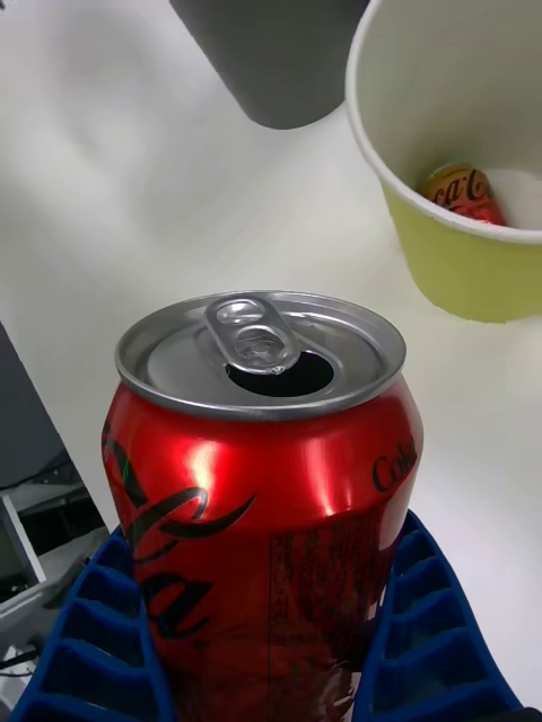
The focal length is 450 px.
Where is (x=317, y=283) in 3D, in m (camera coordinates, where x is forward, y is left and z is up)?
(0.479, -0.055, 0.087)

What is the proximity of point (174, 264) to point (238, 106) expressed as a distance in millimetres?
223

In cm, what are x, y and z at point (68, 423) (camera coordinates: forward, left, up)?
(54.6, 24.5, -7.3)

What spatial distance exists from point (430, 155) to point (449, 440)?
25.1 cm

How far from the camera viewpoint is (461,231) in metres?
0.213

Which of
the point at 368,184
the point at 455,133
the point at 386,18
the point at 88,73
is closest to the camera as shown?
the point at 386,18

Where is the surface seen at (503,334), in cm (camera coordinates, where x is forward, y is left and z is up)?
(40.5, -21.7, 2.8)

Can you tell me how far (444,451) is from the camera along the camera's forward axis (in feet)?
1.321

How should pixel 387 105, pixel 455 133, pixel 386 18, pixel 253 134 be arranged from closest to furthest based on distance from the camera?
pixel 386 18, pixel 387 105, pixel 455 133, pixel 253 134

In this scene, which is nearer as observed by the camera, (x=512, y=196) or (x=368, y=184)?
(x=512, y=196)

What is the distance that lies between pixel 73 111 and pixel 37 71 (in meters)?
0.132

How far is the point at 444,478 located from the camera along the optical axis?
39.8 cm

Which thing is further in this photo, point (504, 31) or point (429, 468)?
point (429, 468)

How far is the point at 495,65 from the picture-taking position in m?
0.323

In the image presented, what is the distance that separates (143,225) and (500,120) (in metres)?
0.412

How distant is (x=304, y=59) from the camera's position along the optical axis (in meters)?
0.418

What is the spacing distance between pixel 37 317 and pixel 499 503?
0.585 m

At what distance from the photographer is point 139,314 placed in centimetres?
54.5

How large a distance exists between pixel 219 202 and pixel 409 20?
0.314 m

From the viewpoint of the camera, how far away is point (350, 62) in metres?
0.243

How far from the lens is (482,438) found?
0.395 m

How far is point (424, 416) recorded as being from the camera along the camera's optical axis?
16.35 inches
